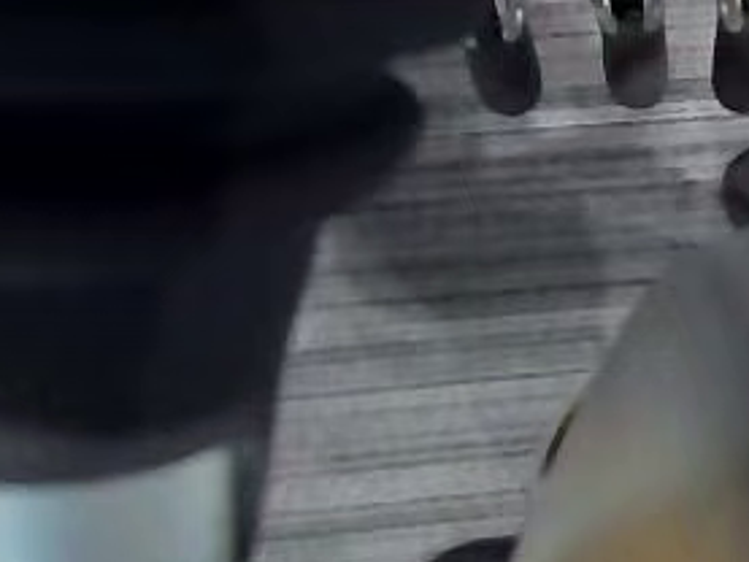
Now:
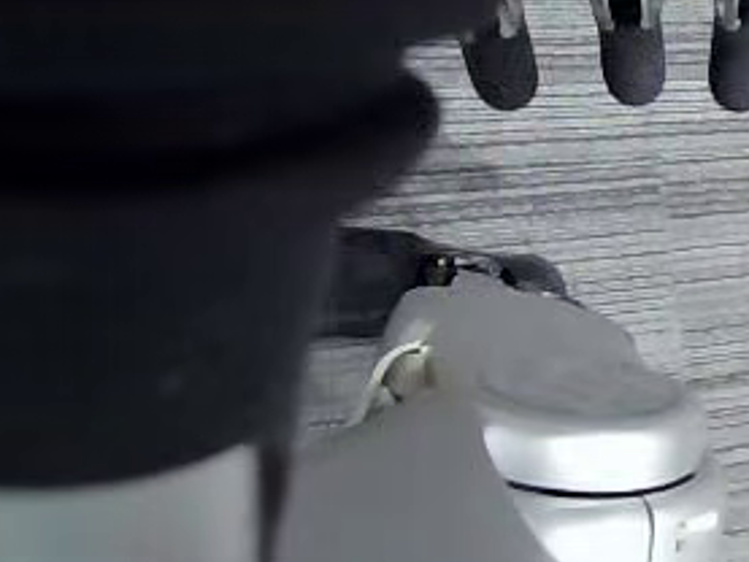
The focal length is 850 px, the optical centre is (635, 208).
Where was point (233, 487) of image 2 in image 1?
on the gripper
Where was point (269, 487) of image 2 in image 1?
on the gripper
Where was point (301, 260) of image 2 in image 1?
on the gripper
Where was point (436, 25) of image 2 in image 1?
on the gripper
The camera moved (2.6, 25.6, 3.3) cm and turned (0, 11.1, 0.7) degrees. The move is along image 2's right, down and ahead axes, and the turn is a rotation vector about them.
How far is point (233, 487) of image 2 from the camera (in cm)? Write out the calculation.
Same point in image 1: it moves with the camera, so can't triangulate
Depth ~ 6.8 cm
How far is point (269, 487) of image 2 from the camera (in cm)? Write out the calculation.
Same point in image 1: it moves with the camera, so can't triangulate
Depth ~ 7.3 cm
